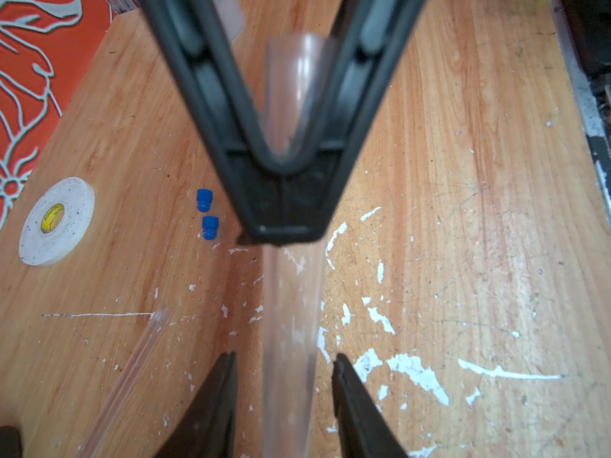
Camera-to-point at [5, 198] range? -> 403 millimeters
Camera-to-point at [55, 363] range? -> 256 millimeters
Camera-to-point at [120, 158] range? -> 347 millimeters
Camera-to-point at [533, 362] range? -> 166 millimeters
Camera-to-point at [527, 341] range? -> 170 millimeters
Camera-to-point at [156, 167] range? -> 318 millimeters
depth of the point at [162, 102] -> 365 millimeters
